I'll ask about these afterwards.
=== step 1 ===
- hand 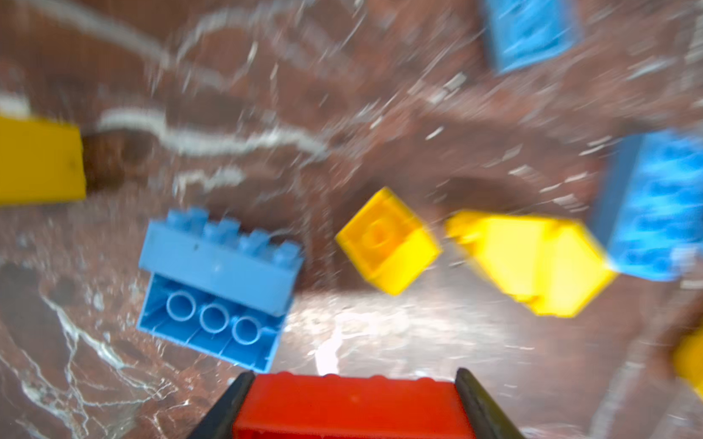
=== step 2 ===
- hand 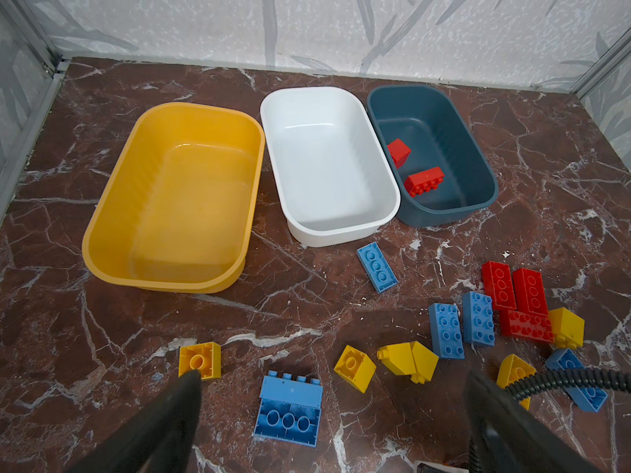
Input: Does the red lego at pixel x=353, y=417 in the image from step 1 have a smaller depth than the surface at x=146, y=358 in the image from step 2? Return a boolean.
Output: True
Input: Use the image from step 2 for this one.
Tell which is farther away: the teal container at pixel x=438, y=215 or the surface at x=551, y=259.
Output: The surface at x=551, y=259
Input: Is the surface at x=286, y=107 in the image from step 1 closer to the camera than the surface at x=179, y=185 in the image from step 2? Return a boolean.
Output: True
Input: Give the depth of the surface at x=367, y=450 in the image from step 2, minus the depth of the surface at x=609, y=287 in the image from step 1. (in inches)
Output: 5.1 in
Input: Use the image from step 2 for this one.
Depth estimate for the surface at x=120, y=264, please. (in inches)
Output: 12.8 in
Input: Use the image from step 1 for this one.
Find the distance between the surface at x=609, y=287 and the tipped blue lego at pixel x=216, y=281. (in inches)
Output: 8.3 in
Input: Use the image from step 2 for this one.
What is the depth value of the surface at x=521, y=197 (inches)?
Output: 18.6 in
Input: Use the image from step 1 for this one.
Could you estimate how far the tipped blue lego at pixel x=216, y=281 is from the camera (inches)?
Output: 4.8 in
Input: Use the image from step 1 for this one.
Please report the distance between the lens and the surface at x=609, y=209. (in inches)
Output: 5.7 in
